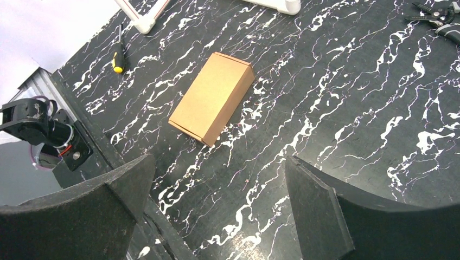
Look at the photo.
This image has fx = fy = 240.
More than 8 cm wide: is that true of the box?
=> yes
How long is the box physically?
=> 18.3 cm
